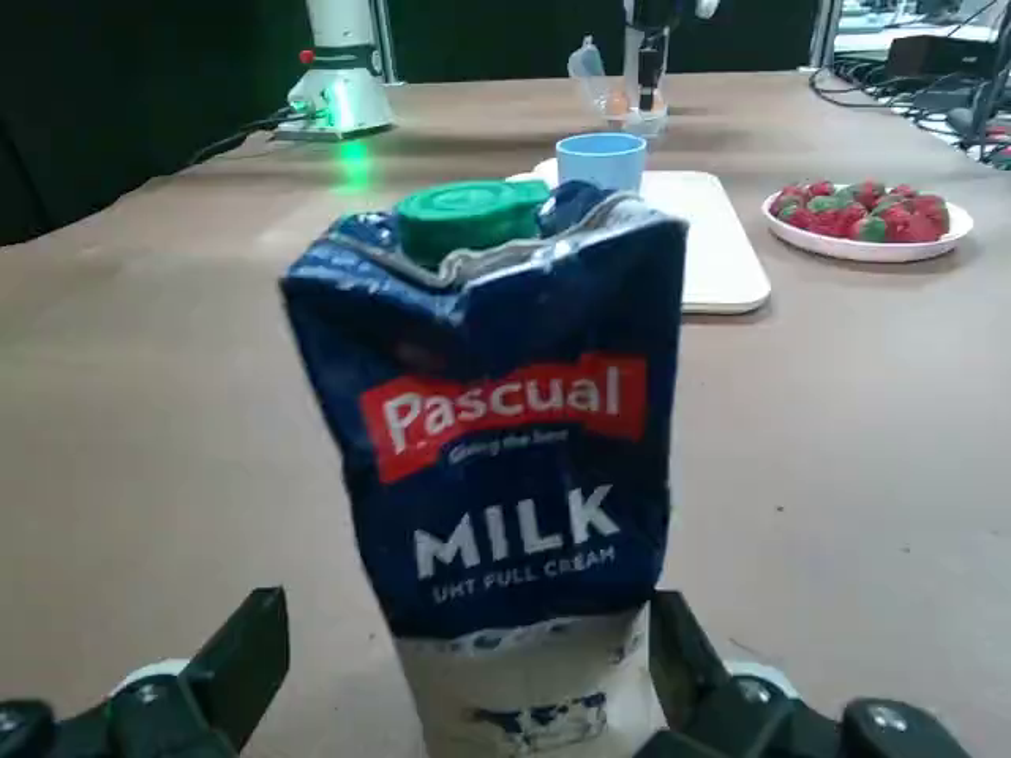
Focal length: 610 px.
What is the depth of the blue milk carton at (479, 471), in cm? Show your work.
Physical size ≈ 6.3 cm
Edge pixels: (343, 471), (668, 471)
Size in pixels = 668 − 343 = 325 px
Depth = focal length × physical size ÷ size in pixels = 610 × 6.3 ÷ 325 = 11.8 cm
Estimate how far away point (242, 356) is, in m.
0.471
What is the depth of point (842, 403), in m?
0.379
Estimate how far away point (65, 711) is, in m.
0.241
